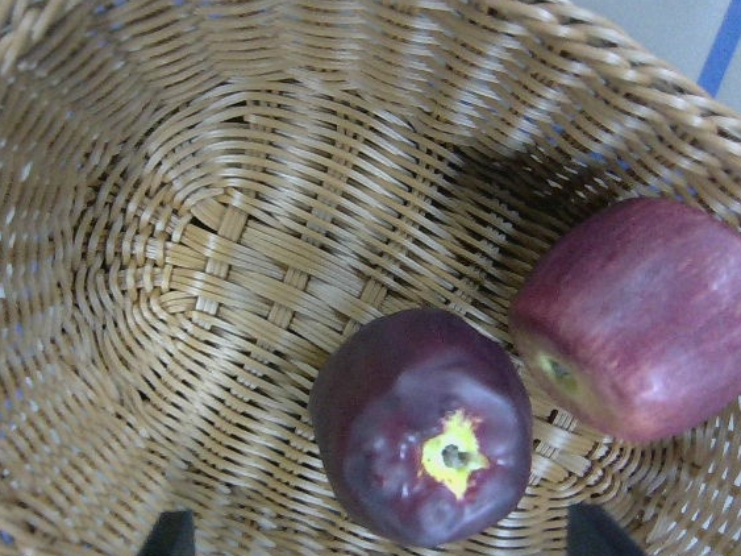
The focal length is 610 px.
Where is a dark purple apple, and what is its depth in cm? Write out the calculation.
Location: (421, 406)
Edges: (387, 317), (461, 538)
Apparent span = √((461 − 387)² + (538 − 317)²) = 233 px
True span ≈ 7.2 cm
Depth = focal length × true span / apparent span = 610 × 7.2 / 233 = 18.8 cm
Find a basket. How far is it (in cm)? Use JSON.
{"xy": [175, 185], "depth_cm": 23.6}
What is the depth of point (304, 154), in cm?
23.8
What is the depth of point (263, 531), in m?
0.26
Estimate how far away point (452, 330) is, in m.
0.19
